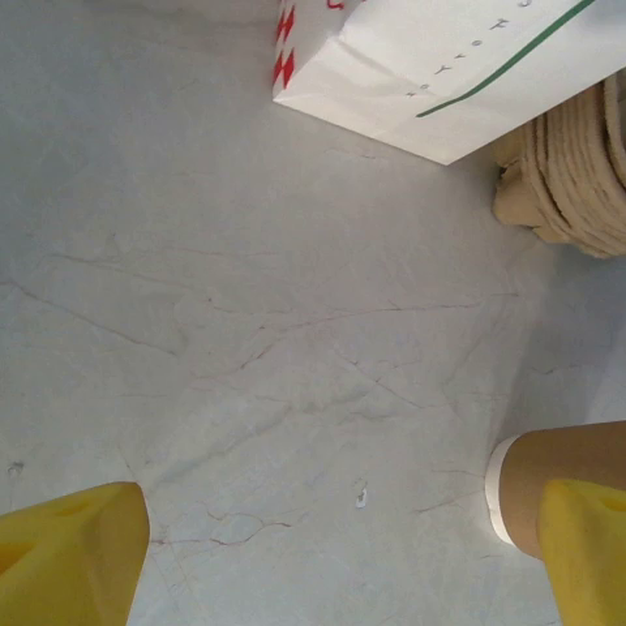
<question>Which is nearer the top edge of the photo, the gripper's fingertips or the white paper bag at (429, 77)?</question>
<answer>The white paper bag at (429, 77) is nearer the top of the photo than the gripper's fingertips.</answer>
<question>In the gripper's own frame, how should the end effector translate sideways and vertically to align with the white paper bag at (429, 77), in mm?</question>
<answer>The gripper should go 38 mm right and 68 mm up.</answer>
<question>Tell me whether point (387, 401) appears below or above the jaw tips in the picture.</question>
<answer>Point (387, 401) appears above the jaw tips in the picture.</answer>
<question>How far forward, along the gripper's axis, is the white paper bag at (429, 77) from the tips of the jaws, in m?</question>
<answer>The white paper bag at (429, 77): 0.166 m.</answer>
